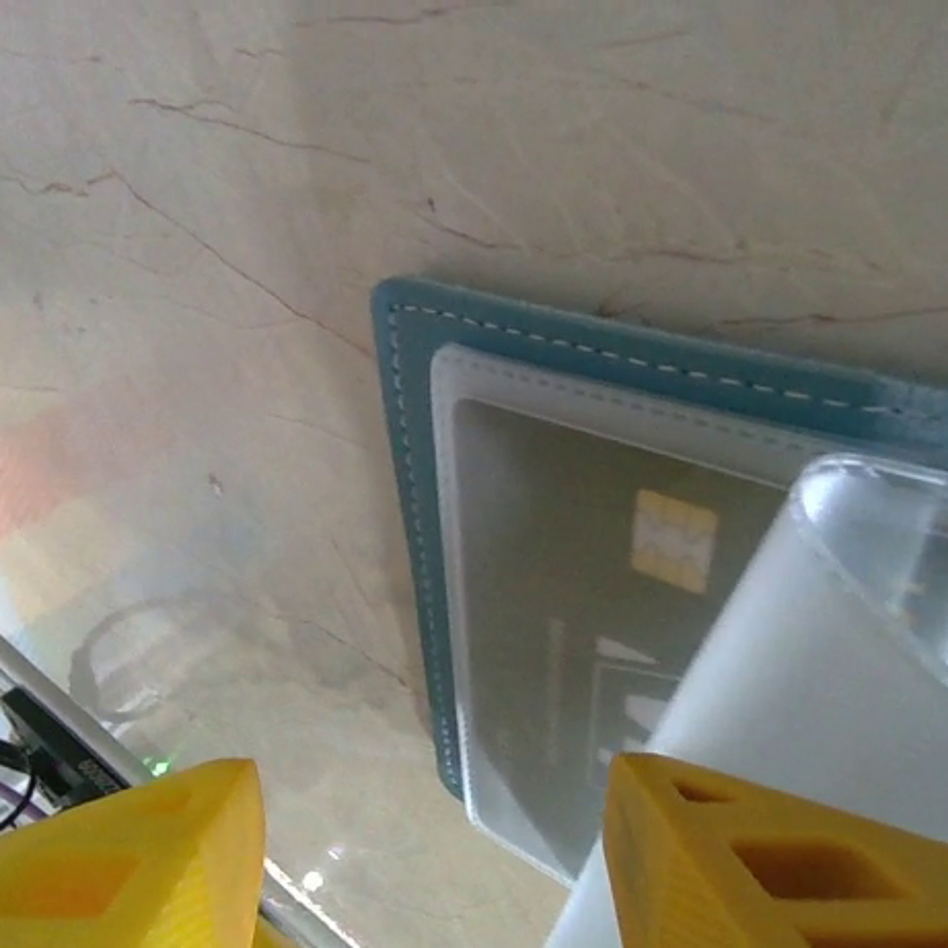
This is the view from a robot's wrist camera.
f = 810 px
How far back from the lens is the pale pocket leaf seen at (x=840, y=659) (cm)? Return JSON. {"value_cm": 7.2}
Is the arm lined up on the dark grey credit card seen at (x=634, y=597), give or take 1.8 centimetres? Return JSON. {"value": false}
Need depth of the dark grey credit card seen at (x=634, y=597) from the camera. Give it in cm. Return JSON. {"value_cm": 9.5}
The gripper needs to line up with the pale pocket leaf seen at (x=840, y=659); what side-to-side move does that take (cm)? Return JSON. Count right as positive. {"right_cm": 3.6}
